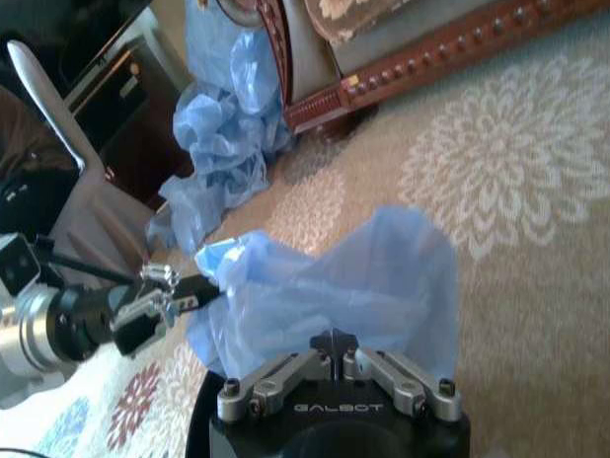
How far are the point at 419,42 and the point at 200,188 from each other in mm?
908

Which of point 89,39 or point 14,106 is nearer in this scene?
point 14,106

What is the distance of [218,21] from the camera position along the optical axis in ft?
4.712

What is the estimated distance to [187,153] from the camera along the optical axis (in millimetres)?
2207

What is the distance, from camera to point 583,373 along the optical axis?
391 millimetres

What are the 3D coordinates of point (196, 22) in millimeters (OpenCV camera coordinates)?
(-488, -701, 1473)

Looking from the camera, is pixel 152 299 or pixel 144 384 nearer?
pixel 152 299

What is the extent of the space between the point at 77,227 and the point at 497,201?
171.3 cm

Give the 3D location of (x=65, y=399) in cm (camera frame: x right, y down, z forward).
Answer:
(-100.6, 53.7, 135.2)

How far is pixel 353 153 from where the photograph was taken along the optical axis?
102.5cm

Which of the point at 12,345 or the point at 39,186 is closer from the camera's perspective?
the point at 12,345

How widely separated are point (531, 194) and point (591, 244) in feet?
0.399

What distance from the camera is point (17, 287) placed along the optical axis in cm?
34.2

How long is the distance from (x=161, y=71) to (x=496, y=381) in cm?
241.4

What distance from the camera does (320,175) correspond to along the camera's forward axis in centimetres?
108.6

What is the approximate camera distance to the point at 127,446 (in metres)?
0.892

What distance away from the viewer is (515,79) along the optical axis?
753mm

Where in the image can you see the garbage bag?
(327, 282)
